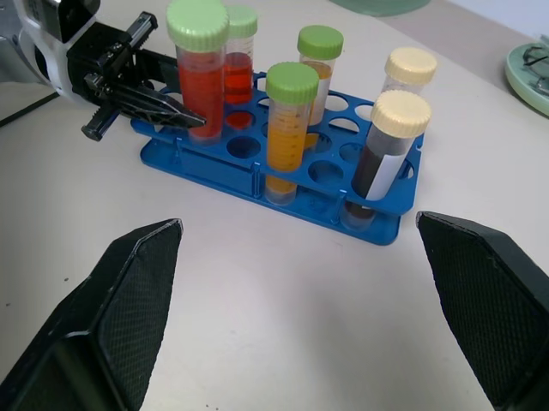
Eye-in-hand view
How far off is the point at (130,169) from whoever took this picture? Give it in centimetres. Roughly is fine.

about 31 cm

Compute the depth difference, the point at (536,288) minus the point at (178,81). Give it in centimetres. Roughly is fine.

about -23 cm

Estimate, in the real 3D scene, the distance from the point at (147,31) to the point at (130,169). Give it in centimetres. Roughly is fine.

about 12 cm

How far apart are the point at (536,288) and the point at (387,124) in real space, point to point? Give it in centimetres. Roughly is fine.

about 16 cm

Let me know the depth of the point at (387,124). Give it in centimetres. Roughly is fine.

about 20 cm

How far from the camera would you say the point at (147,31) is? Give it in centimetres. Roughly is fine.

about 27 cm

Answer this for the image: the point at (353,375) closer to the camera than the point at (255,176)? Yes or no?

yes

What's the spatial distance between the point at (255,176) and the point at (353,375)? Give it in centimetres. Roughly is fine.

about 16 cm

